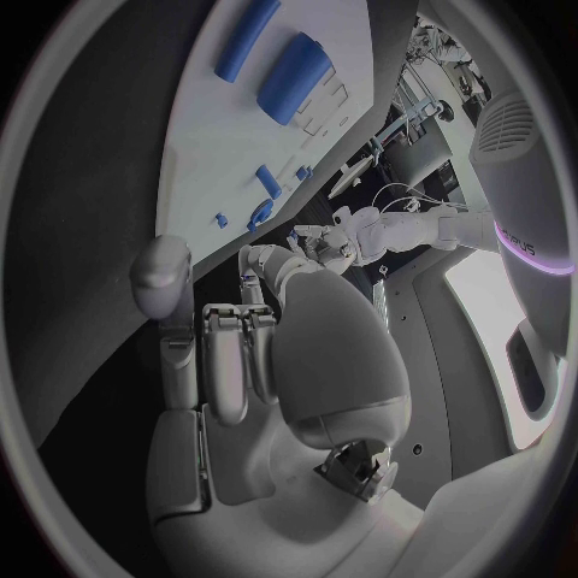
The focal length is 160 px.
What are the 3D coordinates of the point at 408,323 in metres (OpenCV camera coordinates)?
(1.804, 0.412, 1.939)

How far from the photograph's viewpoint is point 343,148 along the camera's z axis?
1.400 feet

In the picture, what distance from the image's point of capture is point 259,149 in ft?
0.49

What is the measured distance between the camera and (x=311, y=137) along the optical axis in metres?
0.21

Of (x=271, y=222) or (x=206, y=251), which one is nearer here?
(x=206, y=251)

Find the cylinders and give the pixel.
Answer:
(246, 36)

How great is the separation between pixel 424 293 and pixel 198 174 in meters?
2.81

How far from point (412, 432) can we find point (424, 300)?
1489mm

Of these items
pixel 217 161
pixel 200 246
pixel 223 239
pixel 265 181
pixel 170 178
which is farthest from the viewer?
pixel 223 239

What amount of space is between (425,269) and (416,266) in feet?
0.75

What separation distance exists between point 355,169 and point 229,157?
5.351 ft

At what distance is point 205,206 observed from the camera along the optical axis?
0.497ft

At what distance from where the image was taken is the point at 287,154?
8.34 inches

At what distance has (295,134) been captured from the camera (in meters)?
0.18

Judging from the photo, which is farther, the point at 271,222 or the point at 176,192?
the point at 271,222

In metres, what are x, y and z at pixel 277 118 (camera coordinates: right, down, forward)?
(-0.006, -0.105, 0.099)

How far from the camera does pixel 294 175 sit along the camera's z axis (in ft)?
1.01

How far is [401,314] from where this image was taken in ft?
7.00
